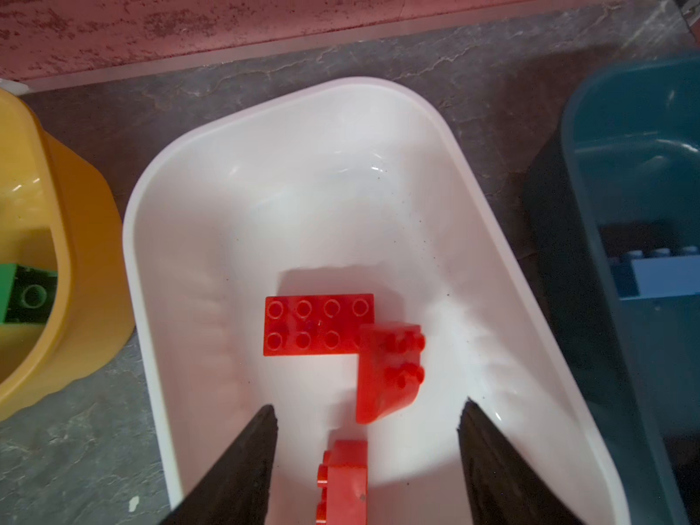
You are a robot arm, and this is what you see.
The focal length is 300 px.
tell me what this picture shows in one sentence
a gripper's two dark fingers are over a white tub with red toy bricks in it, with a yellow tub and a dark teal tub on either side.
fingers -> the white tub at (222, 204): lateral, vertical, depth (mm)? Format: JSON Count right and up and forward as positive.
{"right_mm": -84, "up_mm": 32, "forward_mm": 112}
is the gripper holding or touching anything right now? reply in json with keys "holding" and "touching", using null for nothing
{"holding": null, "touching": null}
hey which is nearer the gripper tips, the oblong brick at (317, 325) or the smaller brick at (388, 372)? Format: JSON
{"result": "smaller brick"}
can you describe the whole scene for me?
three plastic tubs sit on a dark grey, stone-like surface, with a white one in the middle, a yellow one on the left and a dark teal one on the right. the white tub has three red toy bricks in it, the yellow one has a green brick and the teal one has something blue and brick-like. two dark gripper fingers reach in from the bottom, and there's a reddish strip along the top.
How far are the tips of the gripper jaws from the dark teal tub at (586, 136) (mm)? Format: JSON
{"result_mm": 222}
